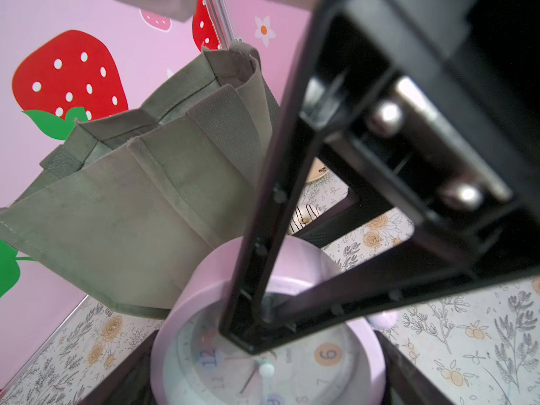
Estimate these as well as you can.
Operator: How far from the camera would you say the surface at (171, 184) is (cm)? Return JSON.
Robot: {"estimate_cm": 19.9}
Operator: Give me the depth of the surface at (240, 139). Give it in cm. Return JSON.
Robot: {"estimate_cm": 20.0}
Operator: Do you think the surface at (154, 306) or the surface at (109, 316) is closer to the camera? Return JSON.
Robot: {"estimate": "surface at (154, 306)"}
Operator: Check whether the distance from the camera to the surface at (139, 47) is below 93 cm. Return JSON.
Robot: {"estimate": true}
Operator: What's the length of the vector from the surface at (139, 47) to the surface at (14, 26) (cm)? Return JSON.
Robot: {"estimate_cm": 18.6}
